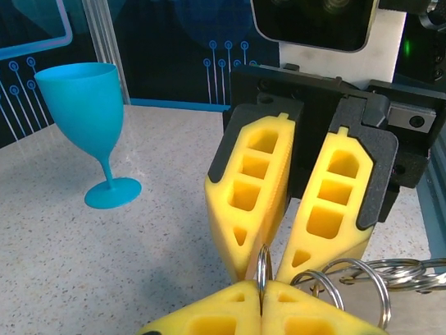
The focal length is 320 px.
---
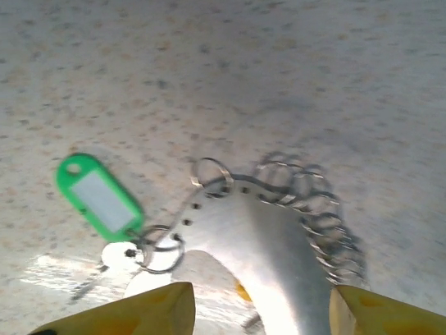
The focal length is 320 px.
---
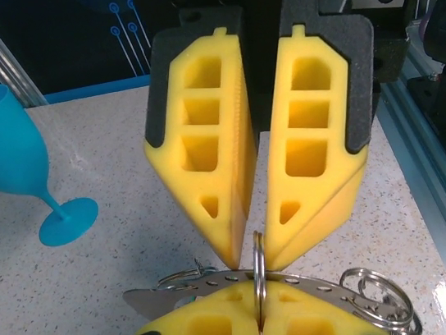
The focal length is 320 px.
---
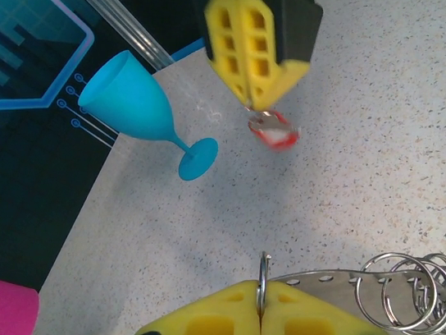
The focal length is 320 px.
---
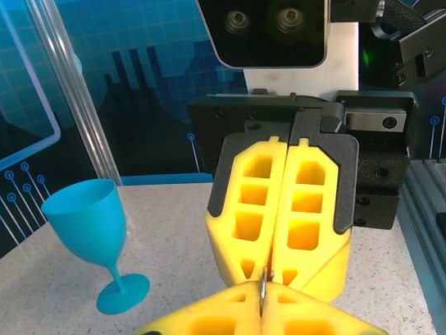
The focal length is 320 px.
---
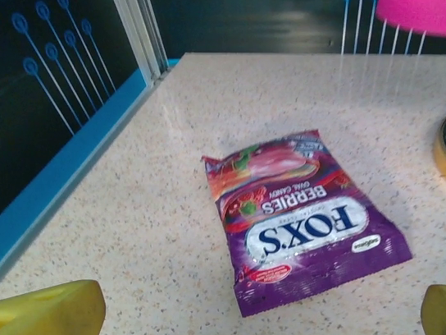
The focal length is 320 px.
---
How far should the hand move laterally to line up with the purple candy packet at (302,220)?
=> Right by 3.1 centimetres.
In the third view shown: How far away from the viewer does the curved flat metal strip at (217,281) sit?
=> 11.0 centimetres.
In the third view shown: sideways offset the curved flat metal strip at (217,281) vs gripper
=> Left by 1.5 centimetres.
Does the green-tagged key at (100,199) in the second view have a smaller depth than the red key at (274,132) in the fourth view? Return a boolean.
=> True
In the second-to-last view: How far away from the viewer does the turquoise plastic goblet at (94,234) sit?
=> 37.0 centimetres.
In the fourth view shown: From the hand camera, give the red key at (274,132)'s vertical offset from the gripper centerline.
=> Up by 0.9 centimetres.
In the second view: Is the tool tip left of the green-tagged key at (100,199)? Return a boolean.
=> False
